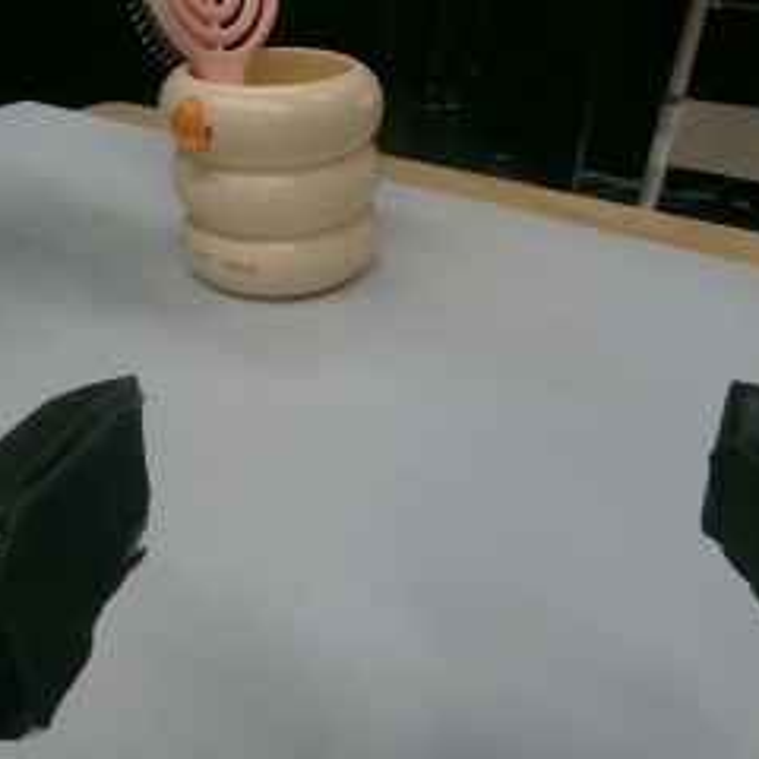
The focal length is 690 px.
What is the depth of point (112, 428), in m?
0.079
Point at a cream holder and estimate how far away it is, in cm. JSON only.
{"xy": [276, 166], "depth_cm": 29.5}
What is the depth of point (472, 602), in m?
0.200
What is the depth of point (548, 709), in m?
0.174
